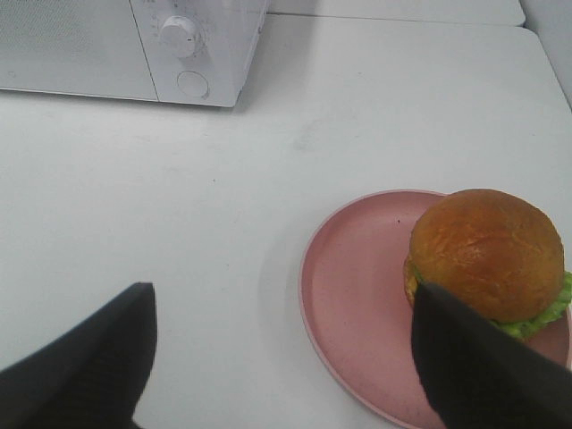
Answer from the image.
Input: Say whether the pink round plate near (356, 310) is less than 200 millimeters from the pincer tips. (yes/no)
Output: no
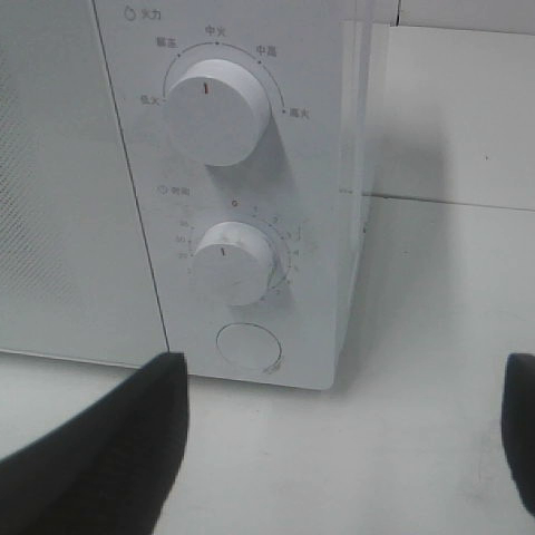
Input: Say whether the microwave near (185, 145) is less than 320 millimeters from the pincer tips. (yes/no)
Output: yes
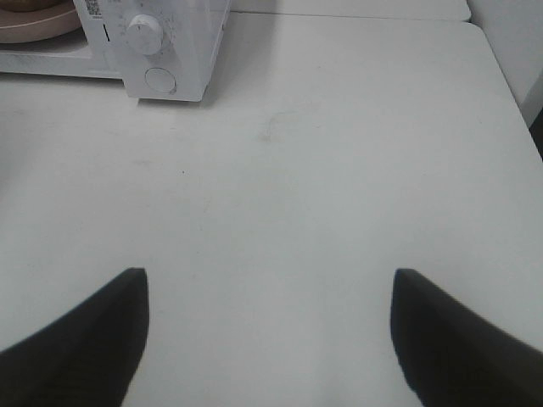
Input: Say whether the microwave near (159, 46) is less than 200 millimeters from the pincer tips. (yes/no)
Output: no
